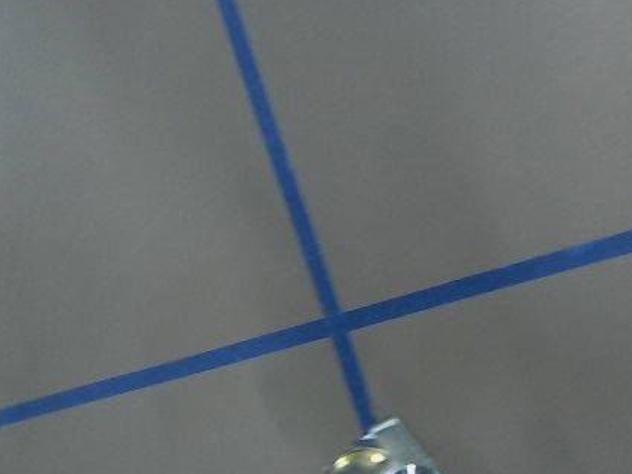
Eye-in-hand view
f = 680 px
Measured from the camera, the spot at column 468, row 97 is 32.0 centimetres away.
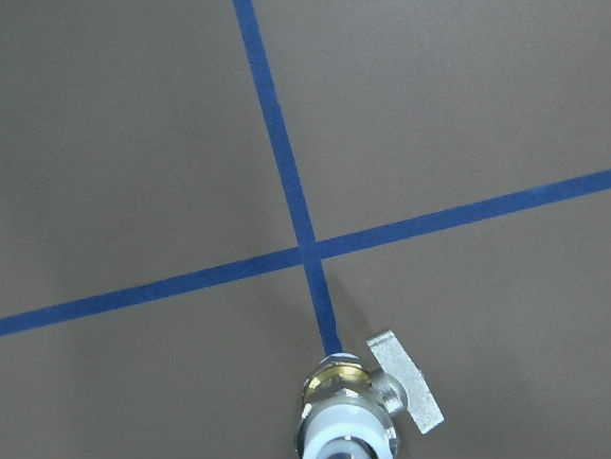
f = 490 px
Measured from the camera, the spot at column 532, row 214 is 26.0 centimetres away.
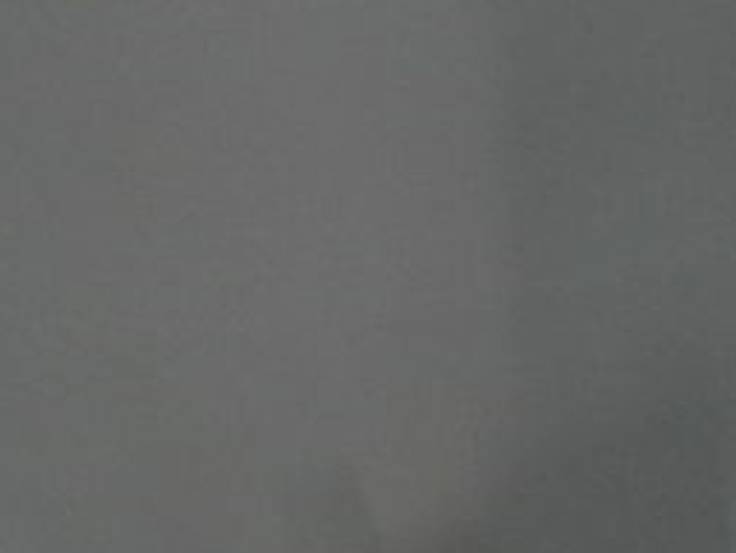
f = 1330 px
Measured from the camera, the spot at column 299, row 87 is 27.6 centimetres away.
